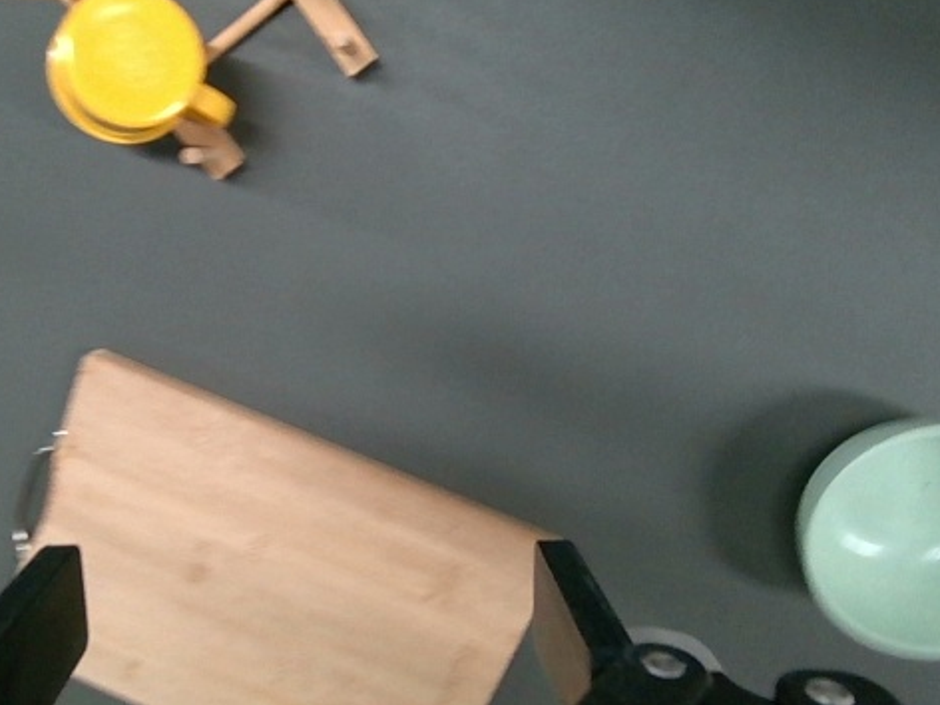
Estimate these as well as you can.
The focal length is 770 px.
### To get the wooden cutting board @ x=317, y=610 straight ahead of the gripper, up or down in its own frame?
down

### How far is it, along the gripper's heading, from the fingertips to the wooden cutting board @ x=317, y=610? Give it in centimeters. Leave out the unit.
33.5

